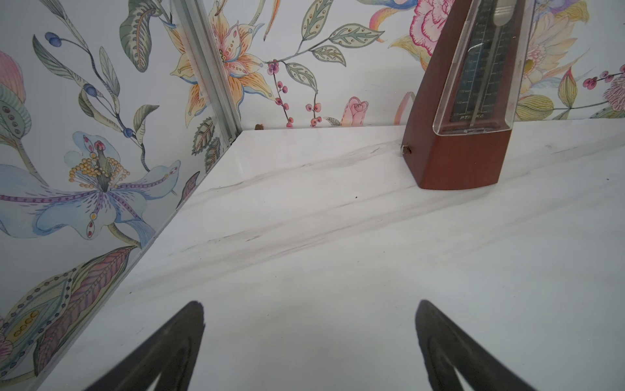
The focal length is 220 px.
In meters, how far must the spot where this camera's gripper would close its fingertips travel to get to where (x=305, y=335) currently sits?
0.096

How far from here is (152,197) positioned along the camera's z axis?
33.7cm

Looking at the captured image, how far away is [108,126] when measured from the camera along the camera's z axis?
27.6cm

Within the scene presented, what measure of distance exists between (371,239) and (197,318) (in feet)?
0.585

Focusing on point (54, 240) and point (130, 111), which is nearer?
point (54, 240)

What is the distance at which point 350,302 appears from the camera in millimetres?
186

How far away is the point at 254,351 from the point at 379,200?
0.638 feet

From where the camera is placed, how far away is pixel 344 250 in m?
0.224

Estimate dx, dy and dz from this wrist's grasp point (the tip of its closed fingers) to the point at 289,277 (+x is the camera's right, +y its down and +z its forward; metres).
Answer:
(-0.018, 0.027, 0.115)

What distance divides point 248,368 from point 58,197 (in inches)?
10.23

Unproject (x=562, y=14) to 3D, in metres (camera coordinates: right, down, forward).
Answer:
(0.369, -0.239, 0.318)

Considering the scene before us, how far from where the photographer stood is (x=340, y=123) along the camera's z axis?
1.539 feet

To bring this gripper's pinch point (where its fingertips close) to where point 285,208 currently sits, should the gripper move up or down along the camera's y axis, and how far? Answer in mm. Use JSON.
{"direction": "up", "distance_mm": 29}

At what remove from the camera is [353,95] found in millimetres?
433

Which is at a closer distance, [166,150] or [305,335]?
[305,335]

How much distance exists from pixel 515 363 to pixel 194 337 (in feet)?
0.655

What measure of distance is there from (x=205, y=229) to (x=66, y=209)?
0.144 m

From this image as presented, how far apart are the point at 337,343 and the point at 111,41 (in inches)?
16.07

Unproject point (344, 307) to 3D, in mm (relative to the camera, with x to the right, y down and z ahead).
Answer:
(30, 92, 184)

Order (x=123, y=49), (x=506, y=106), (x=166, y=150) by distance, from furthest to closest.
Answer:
1. (x=166, y=150)
2. (x=123, y=49)
3. (x=506, y=106)

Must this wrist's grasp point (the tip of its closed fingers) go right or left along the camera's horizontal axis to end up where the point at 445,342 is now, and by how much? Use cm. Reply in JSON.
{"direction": "right", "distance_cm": 4.8}

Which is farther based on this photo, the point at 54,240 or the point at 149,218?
the point at 149,218

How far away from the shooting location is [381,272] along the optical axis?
202mm

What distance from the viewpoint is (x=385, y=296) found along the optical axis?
0.187 m

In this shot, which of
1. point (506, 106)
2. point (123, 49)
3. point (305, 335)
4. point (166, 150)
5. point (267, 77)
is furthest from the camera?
point (267, 77)

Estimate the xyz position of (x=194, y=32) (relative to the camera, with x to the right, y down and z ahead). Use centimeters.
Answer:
(-20.3, -26.0, 38.5)

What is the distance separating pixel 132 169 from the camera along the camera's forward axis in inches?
12.09
